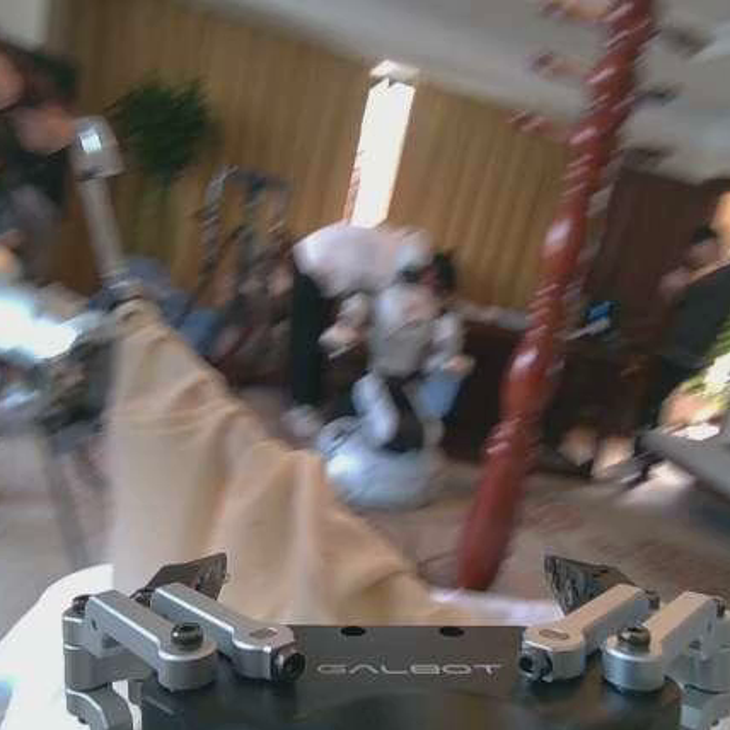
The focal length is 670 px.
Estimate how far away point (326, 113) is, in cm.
478.8
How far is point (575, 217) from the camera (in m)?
1.093
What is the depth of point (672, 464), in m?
3.806
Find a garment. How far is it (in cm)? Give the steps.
Pixel: (345, 256)
Opposite edges: (360, 227), (368, 290)
Size in pixels = √((368 − 360)² + (290 − 227)²) = 64 px
True size ≈ 30.3 cm
Depth = focal length × true size / size in pixels = 670 × 30.3 / 64 = 317.2 cm
